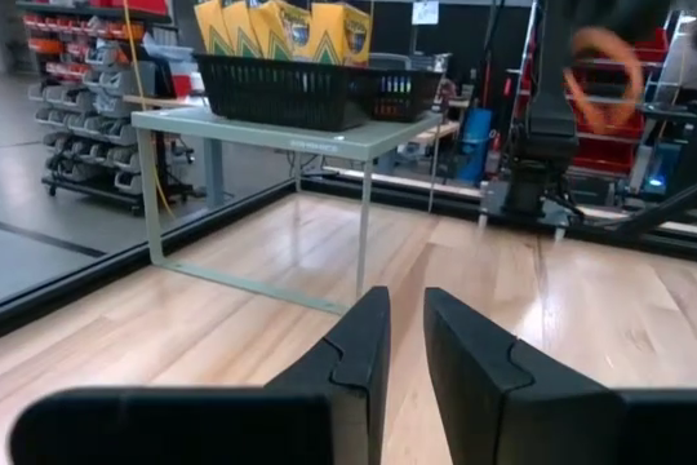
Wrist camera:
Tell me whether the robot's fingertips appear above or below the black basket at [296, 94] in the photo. Below.
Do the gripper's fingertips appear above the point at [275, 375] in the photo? Yes.
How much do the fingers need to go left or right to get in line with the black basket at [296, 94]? 7.3 centimeters to the left.
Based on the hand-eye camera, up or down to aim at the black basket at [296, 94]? Up.
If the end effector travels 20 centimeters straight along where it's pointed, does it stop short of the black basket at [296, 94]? Yes.
